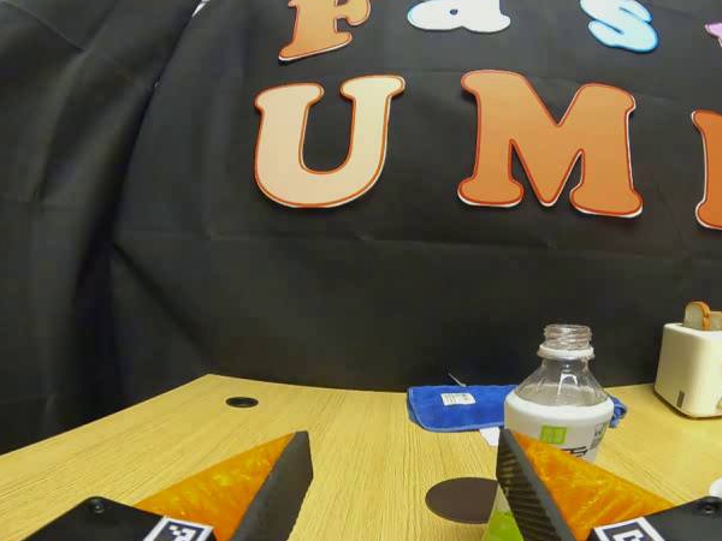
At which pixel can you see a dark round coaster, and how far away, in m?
(459,499), 0.307 m

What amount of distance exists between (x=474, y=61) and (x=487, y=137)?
8.09 inches

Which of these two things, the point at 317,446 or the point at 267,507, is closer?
the point at 267,507

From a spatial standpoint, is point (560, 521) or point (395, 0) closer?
point (560, 521)

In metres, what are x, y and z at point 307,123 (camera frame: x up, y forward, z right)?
(0.329, 0.706, -0.111)

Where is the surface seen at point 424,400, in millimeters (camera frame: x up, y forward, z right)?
(-237, 577, 97)

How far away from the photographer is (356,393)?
67.5cm

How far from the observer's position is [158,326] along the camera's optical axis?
74.8 centimetres

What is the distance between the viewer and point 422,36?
2.203ft

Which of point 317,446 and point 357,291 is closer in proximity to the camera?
point 317,446

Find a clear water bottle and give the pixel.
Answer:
(557, 398)

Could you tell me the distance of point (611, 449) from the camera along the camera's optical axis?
0.37 metres

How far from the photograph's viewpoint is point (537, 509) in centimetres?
8.5

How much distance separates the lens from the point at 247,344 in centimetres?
71.9

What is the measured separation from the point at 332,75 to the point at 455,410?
751 mm

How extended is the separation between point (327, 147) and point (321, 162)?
1.46 inches

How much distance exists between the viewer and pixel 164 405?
518 mm

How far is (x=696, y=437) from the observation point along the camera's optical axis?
0.34 meters

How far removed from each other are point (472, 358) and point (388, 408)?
0.18m
